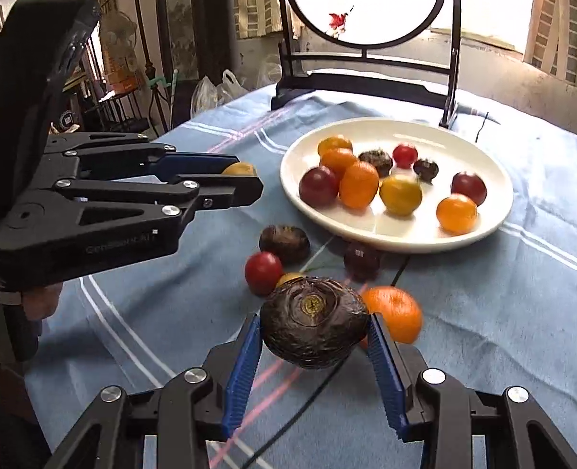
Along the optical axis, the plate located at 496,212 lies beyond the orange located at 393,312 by 6.5 centimetres.
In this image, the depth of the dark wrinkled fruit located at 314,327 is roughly 11.0 centimetres.
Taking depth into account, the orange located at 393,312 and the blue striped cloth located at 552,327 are 15.1 centimetres apart.
